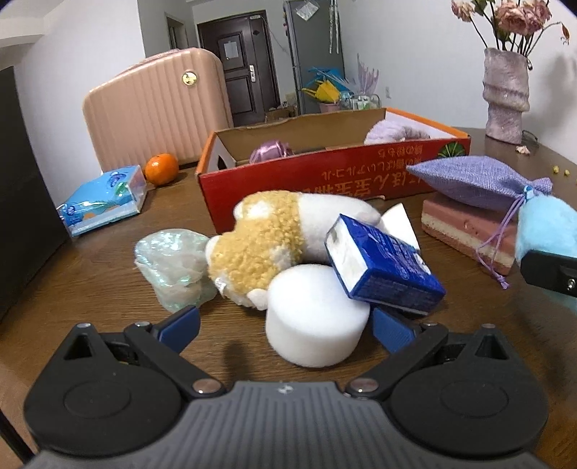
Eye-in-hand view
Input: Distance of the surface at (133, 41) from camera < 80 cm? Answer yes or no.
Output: No
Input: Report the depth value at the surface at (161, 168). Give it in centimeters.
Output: 42.7 cm
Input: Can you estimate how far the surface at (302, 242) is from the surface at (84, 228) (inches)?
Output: 14.2 in
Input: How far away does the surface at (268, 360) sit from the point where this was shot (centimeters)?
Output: 15.6 cm
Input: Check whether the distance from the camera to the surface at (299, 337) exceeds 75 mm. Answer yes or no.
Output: Yes
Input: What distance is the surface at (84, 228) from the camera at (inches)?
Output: 13.3 in
